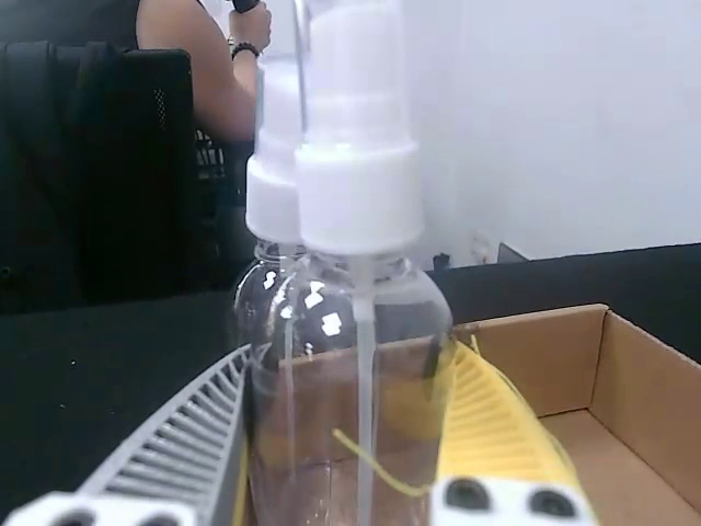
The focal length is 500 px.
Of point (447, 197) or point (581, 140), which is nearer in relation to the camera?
point (581, 140)

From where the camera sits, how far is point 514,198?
51.75 inches

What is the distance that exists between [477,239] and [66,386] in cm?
140.9

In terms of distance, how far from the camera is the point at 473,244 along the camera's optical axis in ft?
5.166

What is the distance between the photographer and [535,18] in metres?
1.127

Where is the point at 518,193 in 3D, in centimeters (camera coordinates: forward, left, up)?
(128.7, -46.5, 16.3)

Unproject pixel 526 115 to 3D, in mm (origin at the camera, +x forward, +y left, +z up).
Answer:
(1207, -453, 340)

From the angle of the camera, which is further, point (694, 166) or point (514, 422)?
point (694, 166)

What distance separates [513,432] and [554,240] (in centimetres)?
118.0

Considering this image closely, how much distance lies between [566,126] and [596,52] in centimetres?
16.0

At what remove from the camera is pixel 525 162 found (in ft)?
4.066

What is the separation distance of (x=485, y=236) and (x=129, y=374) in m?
1.343

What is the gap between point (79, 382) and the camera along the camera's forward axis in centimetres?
26.8

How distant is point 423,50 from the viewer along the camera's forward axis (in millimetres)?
1608

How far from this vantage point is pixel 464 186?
1562 millimetres

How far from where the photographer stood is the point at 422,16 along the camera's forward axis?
156.5cm

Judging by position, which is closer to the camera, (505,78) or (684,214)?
(684,214)

